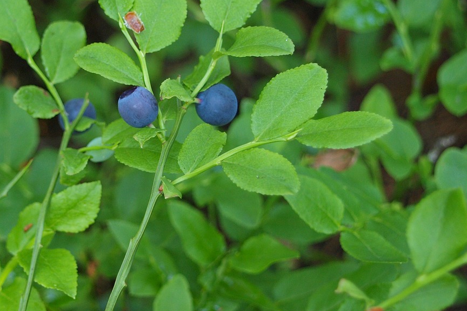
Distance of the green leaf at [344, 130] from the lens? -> Roughly 17.5 cm.
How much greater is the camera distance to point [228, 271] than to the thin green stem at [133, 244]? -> Looks like 5.9 cm.
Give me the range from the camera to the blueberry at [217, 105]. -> Depth: 17.8 cm.
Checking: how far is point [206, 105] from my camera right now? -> Roughly 18.0 cm from the viewpoint.
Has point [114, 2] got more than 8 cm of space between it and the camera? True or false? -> True
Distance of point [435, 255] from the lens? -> That's 17.1 cm.
